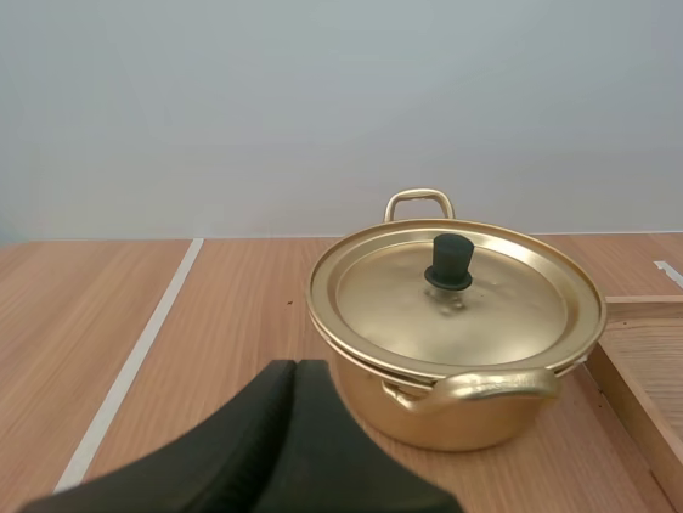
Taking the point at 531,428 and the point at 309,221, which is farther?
the point at 309,221

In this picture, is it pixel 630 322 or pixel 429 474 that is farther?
pixel 630 322

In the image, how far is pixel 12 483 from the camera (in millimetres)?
253

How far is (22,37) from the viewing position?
0.396 metres

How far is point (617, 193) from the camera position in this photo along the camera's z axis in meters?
0.467

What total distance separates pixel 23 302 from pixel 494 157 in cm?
44.0

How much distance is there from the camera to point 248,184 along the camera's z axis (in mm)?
467

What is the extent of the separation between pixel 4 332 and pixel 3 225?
179mm

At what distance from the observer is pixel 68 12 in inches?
15.20

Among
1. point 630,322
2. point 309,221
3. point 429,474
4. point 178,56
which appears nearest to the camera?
point 429,474

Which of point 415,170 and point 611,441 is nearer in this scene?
point 611,441

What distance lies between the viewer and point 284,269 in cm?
44.3

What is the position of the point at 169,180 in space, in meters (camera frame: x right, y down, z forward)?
(-0.168, -0.074, 0.465)

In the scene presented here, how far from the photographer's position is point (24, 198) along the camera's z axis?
0.476 meters

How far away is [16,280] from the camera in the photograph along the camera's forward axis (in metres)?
0.434

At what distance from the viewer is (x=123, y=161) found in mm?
454

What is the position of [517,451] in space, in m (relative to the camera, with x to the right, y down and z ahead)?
(0.099, 0.111, 0.264)

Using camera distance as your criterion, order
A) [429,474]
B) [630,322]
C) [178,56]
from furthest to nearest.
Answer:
[178,56] → [630,322] → [429,474]

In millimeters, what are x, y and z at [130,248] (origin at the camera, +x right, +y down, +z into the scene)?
(-214, -8, 481)

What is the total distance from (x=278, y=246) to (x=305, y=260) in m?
0.042

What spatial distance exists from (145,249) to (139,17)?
0.700ft

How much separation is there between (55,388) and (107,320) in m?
0.074

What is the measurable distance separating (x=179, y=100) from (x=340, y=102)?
0.472 feet
